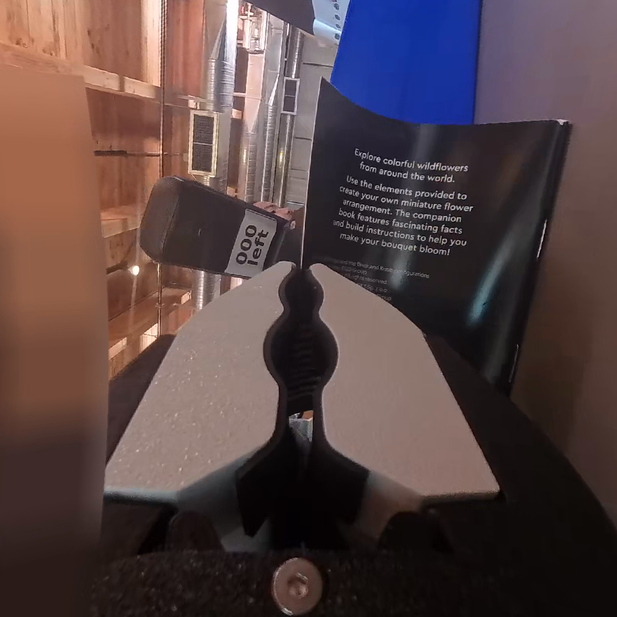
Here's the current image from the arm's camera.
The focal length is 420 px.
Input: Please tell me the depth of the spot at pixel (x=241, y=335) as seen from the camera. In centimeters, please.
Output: around 9.6 cm
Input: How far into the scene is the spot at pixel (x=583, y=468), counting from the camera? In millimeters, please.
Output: around 104 mm
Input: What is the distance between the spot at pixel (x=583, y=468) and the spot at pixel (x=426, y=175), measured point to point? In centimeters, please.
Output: around 9.7 cm
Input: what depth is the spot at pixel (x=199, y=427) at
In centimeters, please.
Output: around 7.5 cm
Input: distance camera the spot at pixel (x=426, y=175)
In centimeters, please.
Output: around 14.4 cm
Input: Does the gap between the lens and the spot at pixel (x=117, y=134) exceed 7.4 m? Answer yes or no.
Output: no
